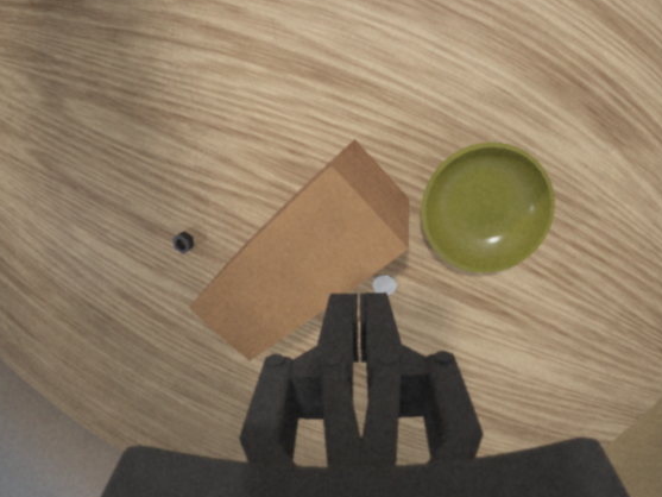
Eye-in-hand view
Where along the depth axis is the block at pixel 308,253, counting from the camera (m)? Number only.

0.184

Need to know the nearer one: the bowl at pixel 487,207 or the coin at pixel 384,284.

bowl

What is the distance between the camera and the nut at pixel 186,239 (m)? Number only.

0.279

Which is at less depth: point 479,378 or point 402,221?

point 402,221

